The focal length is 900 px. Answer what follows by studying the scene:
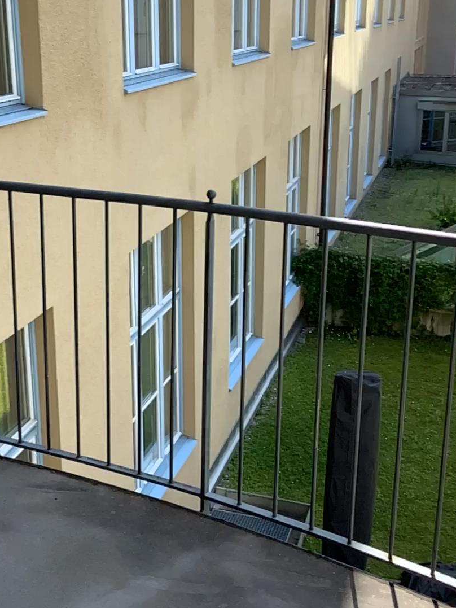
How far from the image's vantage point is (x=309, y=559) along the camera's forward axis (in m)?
2.70

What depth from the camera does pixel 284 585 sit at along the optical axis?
8.46 feet

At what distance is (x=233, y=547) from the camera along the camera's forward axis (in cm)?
275

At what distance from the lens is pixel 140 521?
287 cm
